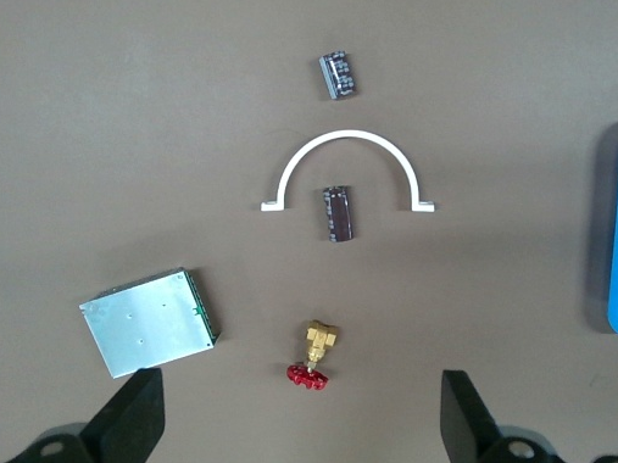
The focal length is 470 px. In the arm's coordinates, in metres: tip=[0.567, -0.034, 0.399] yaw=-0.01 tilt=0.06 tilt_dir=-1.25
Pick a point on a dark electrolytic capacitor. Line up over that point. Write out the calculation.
Dark electrolytic capacitor: pixel (337, 202)
Going straight down, the gripper lands at: (317, 221)
Offset right in the picture ≈ 0.024 m
Offset up in the picture ≈ 0.025 m
Picture right, in the arm's axes = (cos(yaw), sin(yaw)) = (cos(-0.01), sin(-0.01)) = (1.000, -0.010)
Picture up, in the arm's axes = (-sin(yaw), cos(yaw)) = (0.010, 1.000)
Move = offset right × picture right + offset up × picture up = 0.024 × (1.000, -0.010) + 0.025 × (0.010, 1.000) = (0.024, 0.025) m
Goal = tip + move = (0.567, -0.034) + (0.024, 0.025) = (0.591, -0.009) m
Length of the move = √(0.024² + 0.025²) = 0.035 m
Lined up before the move (within 0.02 m)? 0.035 ≥ 0.02, so no
